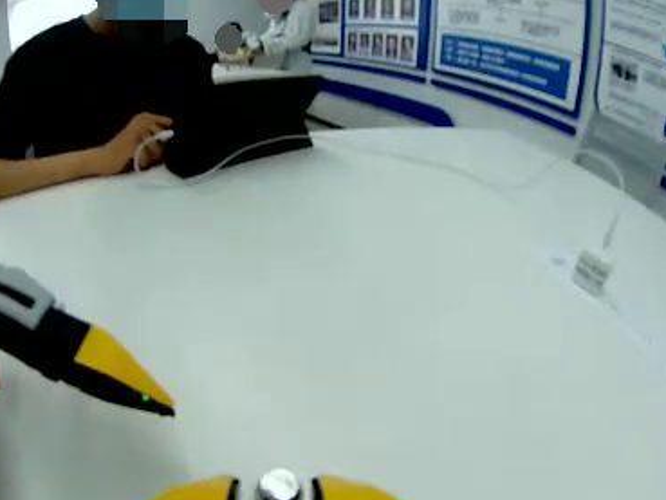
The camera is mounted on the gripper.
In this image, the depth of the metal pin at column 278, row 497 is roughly 9.6 cm.
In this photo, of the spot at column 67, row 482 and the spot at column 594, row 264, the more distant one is the spot at column 594, row 264.
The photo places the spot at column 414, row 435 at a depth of 17.7 cm.
